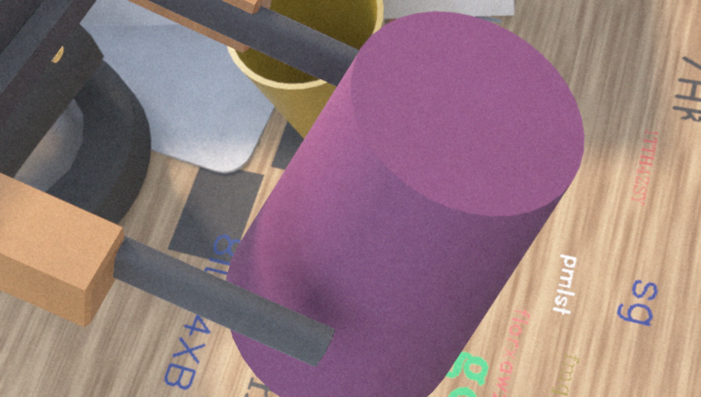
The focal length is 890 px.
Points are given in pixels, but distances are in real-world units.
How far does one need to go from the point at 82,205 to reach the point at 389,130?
0.37 m

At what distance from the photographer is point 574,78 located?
51.5cm

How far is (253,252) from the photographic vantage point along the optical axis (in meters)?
0.22

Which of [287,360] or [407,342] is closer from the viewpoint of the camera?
[407,342]

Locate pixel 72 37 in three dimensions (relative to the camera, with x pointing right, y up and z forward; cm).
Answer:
(-14.2, 8.2, 45.3)

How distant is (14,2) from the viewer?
19.9cm

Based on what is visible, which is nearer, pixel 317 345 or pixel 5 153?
pixel 317 345

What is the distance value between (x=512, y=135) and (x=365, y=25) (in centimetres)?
33.1

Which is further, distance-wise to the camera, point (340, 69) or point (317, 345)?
point (340, 69)

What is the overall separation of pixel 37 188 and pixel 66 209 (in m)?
0.34

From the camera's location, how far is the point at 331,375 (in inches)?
8.59

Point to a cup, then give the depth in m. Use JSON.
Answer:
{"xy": [410, 204], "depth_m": 0.165}

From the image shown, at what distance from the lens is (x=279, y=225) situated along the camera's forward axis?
0.672ft

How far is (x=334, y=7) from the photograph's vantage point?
0.50 metres

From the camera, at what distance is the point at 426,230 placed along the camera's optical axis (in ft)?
0.55

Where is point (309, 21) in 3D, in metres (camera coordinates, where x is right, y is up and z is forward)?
(-0.023, 0.101, 0.508)

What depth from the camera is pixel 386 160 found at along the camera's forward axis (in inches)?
6.45

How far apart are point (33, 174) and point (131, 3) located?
5.41 inches
